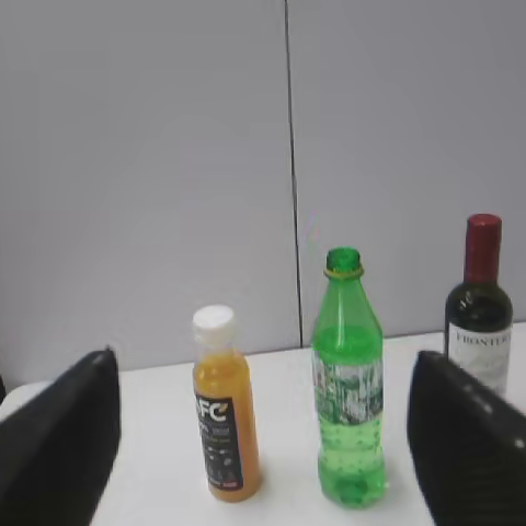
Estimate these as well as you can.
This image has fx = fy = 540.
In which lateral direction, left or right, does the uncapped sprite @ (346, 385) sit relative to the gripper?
Right.
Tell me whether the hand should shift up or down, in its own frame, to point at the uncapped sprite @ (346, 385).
Down.
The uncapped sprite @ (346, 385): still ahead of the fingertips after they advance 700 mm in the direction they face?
No.
